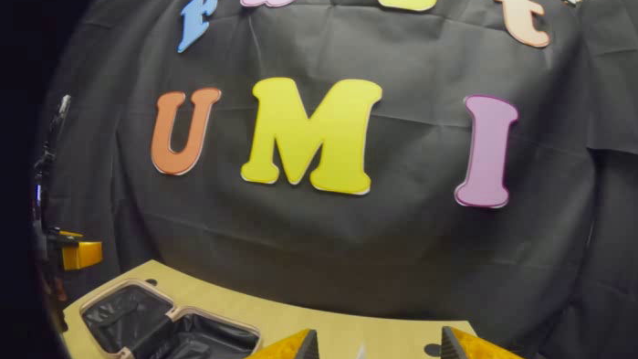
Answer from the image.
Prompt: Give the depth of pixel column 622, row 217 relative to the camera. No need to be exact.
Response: 536 millimeters.

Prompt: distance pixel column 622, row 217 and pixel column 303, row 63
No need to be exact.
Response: 1072 millimeters.

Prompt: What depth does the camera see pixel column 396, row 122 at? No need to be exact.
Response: 731 millimeters.

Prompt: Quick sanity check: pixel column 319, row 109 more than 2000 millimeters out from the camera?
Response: No.

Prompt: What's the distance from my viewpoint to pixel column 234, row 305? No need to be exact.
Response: 782 millimeters.

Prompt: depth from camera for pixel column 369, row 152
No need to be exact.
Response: 752 millimeters.

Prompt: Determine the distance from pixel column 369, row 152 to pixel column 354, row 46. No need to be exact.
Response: 347 millimeters.

